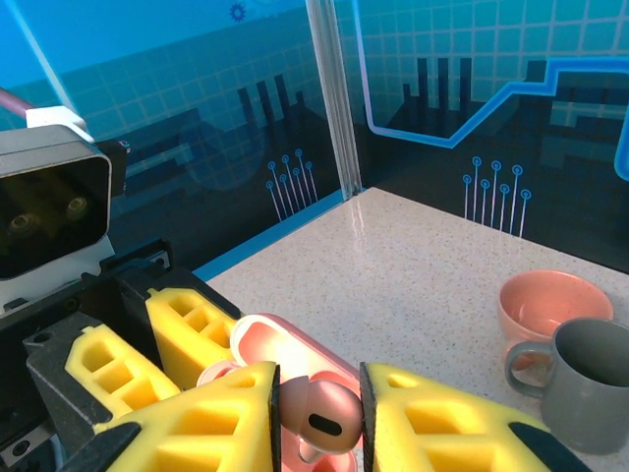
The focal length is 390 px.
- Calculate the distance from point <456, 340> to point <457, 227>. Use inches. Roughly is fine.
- 11in
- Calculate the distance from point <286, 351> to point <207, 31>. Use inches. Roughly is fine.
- 28in
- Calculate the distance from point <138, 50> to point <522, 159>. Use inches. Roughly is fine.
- 25in
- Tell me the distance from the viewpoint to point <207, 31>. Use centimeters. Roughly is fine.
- 68cm
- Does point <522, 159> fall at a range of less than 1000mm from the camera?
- yes
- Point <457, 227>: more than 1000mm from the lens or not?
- no
